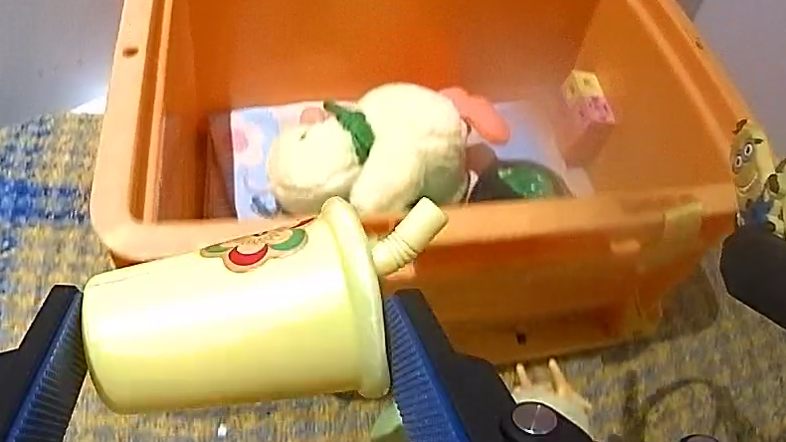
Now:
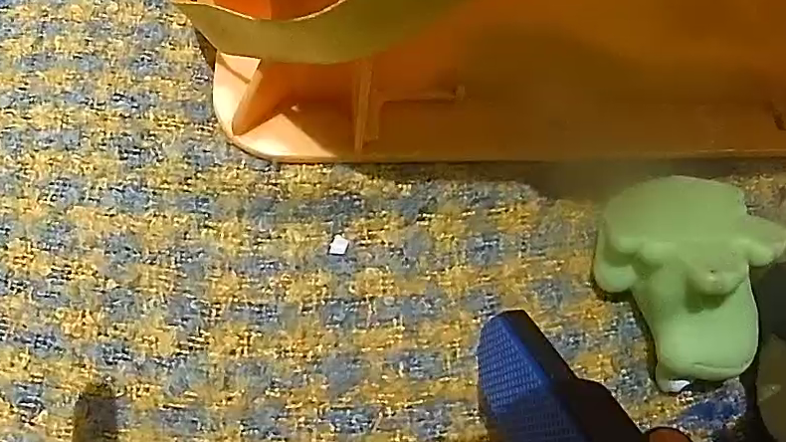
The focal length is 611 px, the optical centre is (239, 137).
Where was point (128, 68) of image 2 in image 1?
hidden
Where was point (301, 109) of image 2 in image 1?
hidden
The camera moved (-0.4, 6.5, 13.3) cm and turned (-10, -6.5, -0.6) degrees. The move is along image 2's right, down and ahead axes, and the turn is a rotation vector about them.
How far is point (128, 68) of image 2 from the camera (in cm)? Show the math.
In image 1: hidden, so can't triangulate
Depth by eye ≈ 19.9 cm
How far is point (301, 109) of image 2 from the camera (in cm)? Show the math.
In image 1: hidden, so can't triangulate
Depth by eye ≈ 17.4 cm
